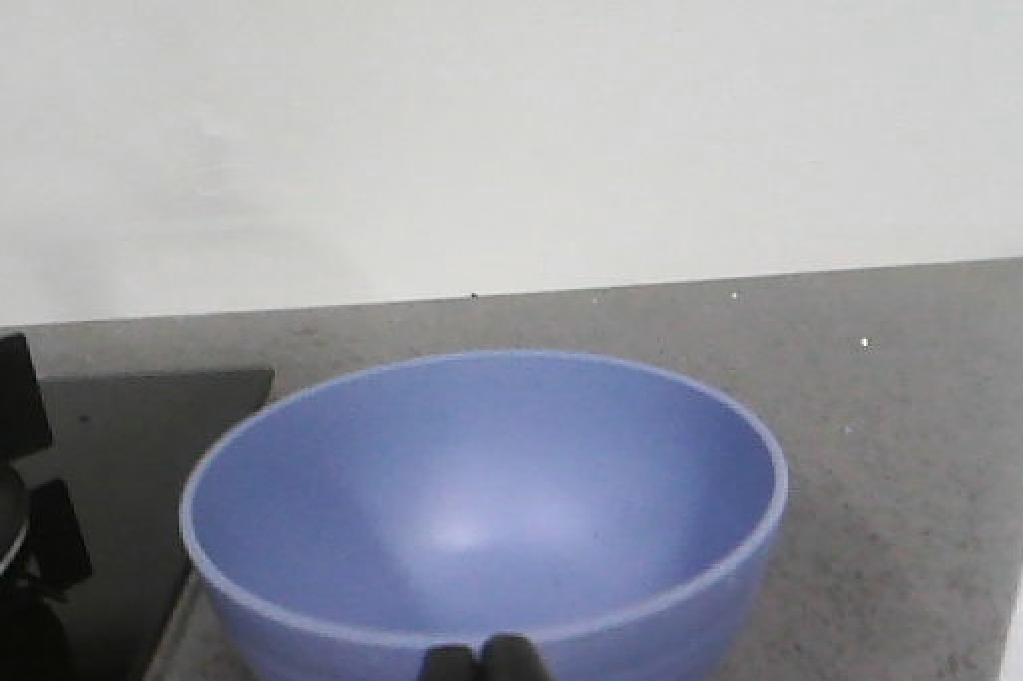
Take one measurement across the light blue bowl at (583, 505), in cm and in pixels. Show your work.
True size ≈ 12.4 cm
Opposite edges: (190, 555), (769, 545)
Size in pixels = √((769 - 190)² + (555 - 545)²) = 579 px
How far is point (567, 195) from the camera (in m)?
0.56
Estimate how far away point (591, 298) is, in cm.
56.2
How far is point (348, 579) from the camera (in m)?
0.30
